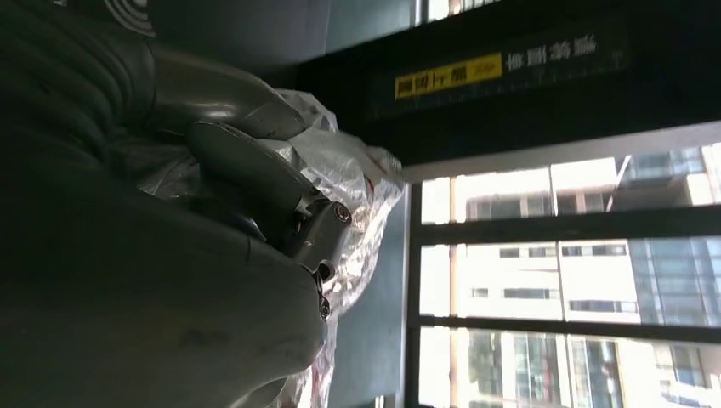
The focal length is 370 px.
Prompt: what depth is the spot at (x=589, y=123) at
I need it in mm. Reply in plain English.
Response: In camera coordinates, the spot at (x=589, y=123) has a depth of 230 millimeters.

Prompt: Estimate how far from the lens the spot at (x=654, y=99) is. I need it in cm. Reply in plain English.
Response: From the lens, the spot at (x=654, y=99) is about 21.7 centimeters away.

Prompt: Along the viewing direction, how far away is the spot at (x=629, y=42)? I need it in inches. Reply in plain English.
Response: From where the picture was taken, the spot at (x=629, y=42) is about 8.9 inches away.

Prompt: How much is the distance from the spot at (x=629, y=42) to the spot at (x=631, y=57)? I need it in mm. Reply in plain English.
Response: In the real scene, the spot at (x=629, y=42) and the spot at (x=631, y=57) are separated by 10 millimeters, point to point.

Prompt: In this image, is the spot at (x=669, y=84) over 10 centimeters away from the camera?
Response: Yes

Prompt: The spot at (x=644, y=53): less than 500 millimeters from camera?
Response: Yes

